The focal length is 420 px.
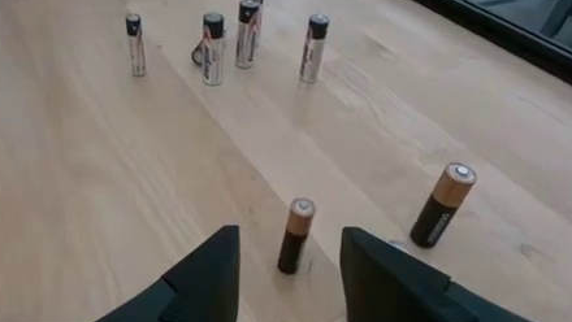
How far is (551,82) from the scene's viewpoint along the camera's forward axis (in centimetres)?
36.9

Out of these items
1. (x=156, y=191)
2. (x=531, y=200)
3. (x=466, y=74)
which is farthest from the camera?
(x=466, y=74)

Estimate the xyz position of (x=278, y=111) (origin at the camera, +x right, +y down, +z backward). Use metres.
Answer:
(-0.005, -0.033, -0.285)

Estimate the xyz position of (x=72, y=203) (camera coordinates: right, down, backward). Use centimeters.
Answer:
(-10.7, 2.1, -20.3)

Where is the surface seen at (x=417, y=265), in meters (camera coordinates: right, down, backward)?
(0.025, 0.020, -0.084)

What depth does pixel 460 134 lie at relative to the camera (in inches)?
11.61

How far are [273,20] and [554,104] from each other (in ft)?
0.782

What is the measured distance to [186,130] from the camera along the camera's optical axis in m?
0.257

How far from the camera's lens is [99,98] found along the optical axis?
0.882ft

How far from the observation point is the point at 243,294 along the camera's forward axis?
0.594 feet

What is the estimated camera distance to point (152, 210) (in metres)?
0.208

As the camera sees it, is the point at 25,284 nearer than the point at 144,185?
Yes

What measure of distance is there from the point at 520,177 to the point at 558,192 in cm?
2.2

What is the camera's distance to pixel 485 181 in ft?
0.857

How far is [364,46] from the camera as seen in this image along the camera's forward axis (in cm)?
37.2

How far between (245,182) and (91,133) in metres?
0.097

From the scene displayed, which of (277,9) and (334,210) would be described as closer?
(334,210)

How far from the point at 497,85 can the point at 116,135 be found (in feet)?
0.965

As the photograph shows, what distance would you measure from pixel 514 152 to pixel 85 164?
0.267 meters

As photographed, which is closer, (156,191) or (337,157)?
(156,191)

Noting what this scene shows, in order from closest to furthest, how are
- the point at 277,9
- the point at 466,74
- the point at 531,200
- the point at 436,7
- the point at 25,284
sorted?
the point at 25,284 → the point at 531,200 → the point at 466,74 → the point at 277,9 → the point at 436,7

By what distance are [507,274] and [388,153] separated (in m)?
0.093

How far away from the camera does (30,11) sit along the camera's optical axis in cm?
34.2
